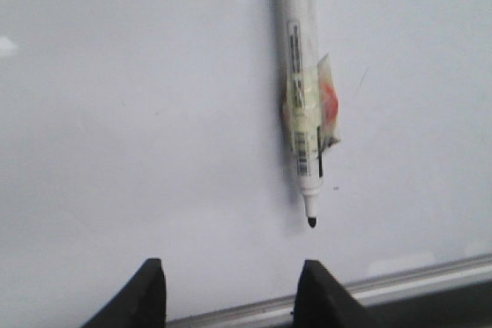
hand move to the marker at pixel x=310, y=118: Right by 1.6 inches, up by 0.7 inches and forward by 4.4 inches.
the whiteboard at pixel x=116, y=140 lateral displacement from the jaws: Left by 2.4 inches.
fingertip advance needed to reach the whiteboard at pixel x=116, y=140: 5.1 inches.
